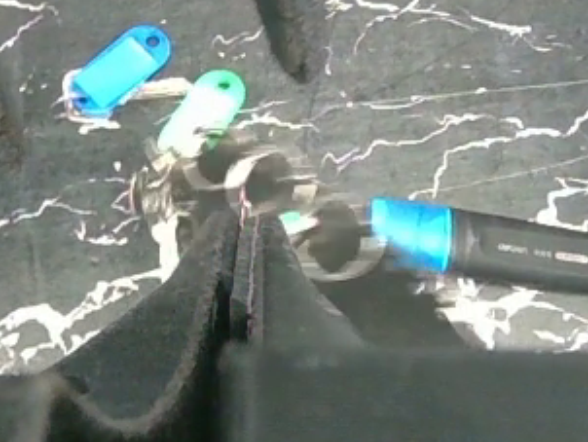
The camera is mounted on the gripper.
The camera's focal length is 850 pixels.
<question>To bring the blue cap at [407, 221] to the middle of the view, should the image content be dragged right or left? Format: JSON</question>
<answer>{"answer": "left"}</answer>
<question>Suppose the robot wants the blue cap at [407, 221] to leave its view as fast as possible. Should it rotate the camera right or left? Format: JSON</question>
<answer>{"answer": "left"}</answer>
